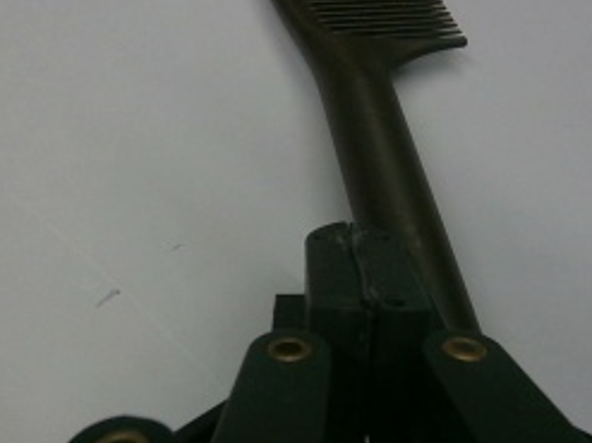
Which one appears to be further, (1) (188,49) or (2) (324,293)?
(1) (188,49)

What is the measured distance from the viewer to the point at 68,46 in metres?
0.158

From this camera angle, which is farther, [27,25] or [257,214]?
[27,25]

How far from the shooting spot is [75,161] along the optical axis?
0.140m

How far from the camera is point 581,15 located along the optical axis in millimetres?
164

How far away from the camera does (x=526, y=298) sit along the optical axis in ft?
0.401

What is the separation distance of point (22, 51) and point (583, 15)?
0.173 metres

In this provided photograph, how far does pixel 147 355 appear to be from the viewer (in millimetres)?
117

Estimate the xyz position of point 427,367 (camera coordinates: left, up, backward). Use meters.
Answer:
(-0.017, -0.019, -0.067)

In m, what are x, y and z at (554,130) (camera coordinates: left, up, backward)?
(-0.072, 0.025, -0.144)

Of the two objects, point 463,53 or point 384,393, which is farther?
point 463,53

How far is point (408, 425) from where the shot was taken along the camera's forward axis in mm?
74

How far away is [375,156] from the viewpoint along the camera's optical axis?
0.103m

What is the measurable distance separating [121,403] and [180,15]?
0.116 metres

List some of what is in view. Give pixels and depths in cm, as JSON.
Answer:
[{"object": "comb", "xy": [372, 104], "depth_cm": 11.6}]

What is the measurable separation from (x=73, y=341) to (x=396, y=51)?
0.107 metres

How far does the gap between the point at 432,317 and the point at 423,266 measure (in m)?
0.019

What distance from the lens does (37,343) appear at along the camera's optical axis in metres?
0.118
